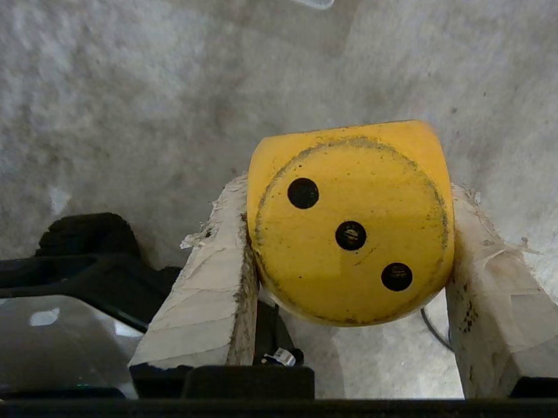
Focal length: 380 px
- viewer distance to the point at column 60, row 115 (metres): 0.520
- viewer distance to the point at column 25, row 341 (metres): 0.325
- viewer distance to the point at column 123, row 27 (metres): 0.473
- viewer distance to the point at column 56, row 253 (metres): 0.448
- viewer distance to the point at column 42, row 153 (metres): 0.541
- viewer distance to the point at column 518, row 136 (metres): 0.443
